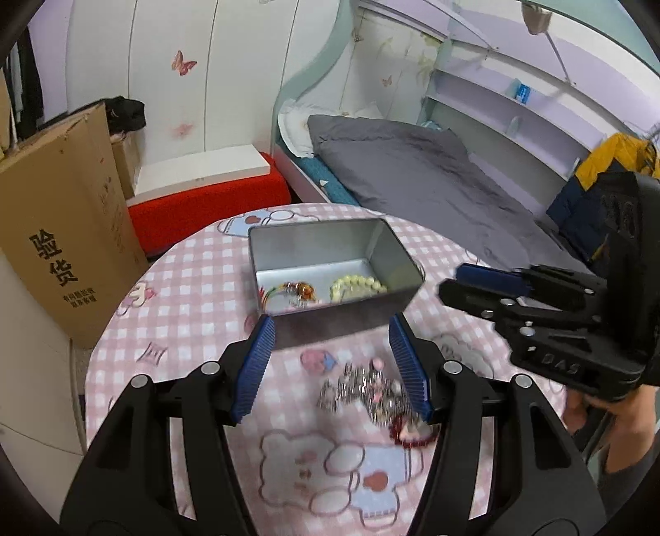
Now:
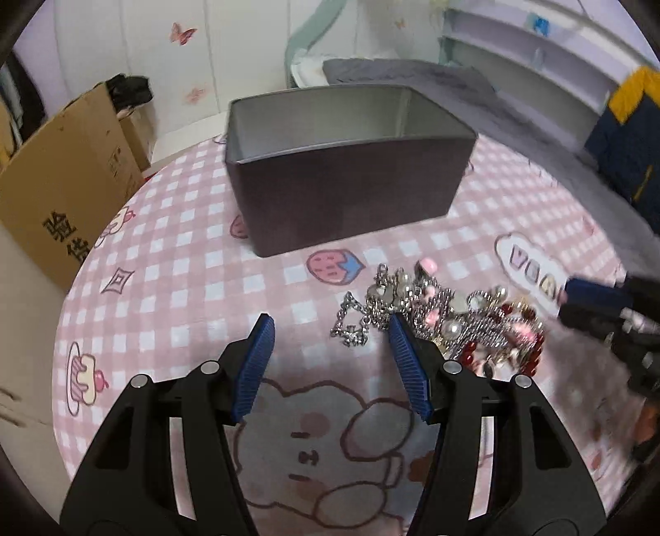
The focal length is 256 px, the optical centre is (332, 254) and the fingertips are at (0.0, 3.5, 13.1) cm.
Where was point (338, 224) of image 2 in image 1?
[321, 332]
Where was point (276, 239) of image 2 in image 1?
[279, 339]
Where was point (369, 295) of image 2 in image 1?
[340, 382]
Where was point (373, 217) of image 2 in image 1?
[346, 330]
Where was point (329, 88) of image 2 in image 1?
[321, 222]
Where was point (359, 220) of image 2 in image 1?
[336, 330]
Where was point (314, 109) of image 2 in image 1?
[310, 238]
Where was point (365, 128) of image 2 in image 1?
[345, 250]
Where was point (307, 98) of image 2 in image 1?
[305, 230]
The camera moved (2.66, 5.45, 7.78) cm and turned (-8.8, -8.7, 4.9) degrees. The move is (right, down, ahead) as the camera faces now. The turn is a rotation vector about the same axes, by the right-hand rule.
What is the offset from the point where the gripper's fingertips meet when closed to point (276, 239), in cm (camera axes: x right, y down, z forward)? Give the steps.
Same point in image 1: (279, 339)
Lens distortion: too large to triangulate
Estimated depth ≈ 14.1 cm
Right of the camera = (x - centre x) × depth / focal length = (276 - 332) × 14.1 / 256 = -3.1 cm
Down from the camera = (y - centre y) × depth / focal length = (239 - 254) × 14.1 / 256 = -0.8 cm
Offset = (right, down, depth) - fingertips = (-3.1, -0.8, 14.1) - (0.0, 3.5, 13.1) = (-3.1, -4.3, 1.0) cm
Between the fingers? no
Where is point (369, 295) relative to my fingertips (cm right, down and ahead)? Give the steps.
Same point in image 1: (340, 382)
Lens distortion: too large to triangulate
Estimated depth ≈ 13.5 cm
Right of the camera = (x - centre x) × depth / focal length = (369 - 332) × 13.5 / 256 = 2.0 cm
Down from the camera = (y - centre y) × depth / focal length = (295 - 254) × 13.5 / 256 = 2.2 cm
Offset = (right, down, depth) - fingertips = (2.0, 2.2, 13.5) - (0.0, 3.5, 13.1) = (2.0, -1.3, 0.4) cm
Between the fingers? maybe
